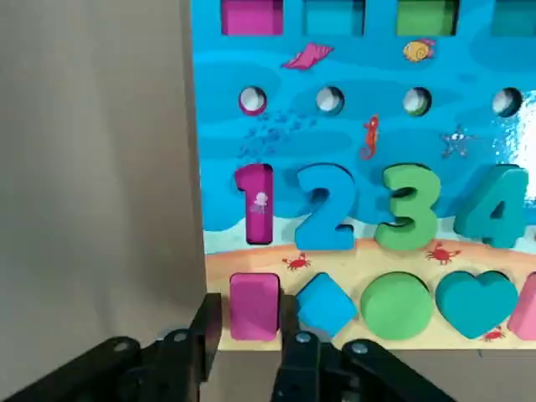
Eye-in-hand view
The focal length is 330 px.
Of the printed fish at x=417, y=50 or the pink block at x=254, y=292, which one would someone be wrong to call the one on the left in this photo? Answer: the printed fish
After a horizontal flip of this frame, like a selfie preview, where would the board at x=367, y=127 appear: right or left? Answer: left
Which should a helper touch first if told to work through the objects from right to left in this photo, the printed fish or the pink block at x=254, y=292? Answer: the printed fish
Viewed in portrait after an anticlockwise quarter-turn, does the board at x=367, y=127 lie toward the top or bottom? Answer: top
